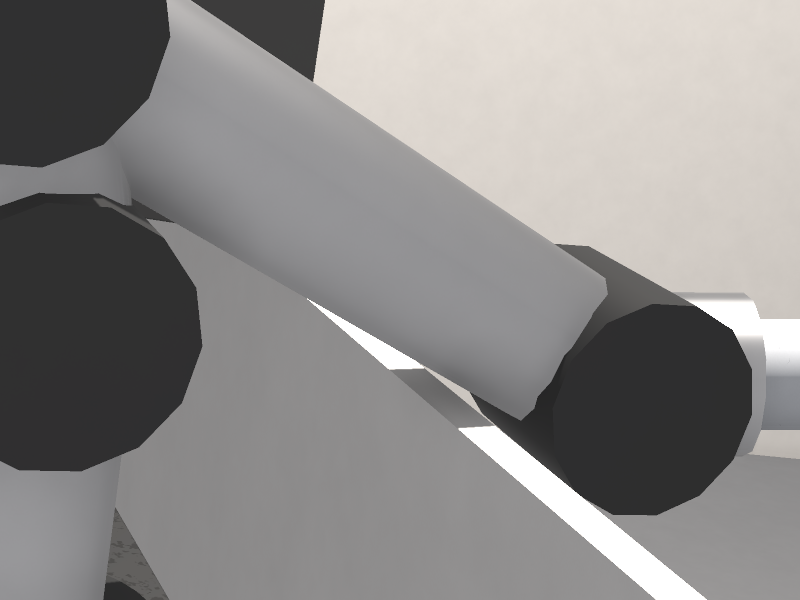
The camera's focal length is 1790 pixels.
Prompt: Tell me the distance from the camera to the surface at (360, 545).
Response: 85.7 centimeters

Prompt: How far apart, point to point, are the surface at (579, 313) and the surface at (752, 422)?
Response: 10.5 centimeters

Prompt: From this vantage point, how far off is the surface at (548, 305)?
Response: 78.5 centimeters

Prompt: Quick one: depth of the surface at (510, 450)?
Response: 74.5 centimeters

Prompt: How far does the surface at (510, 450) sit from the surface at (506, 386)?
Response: 5.8 centimeters

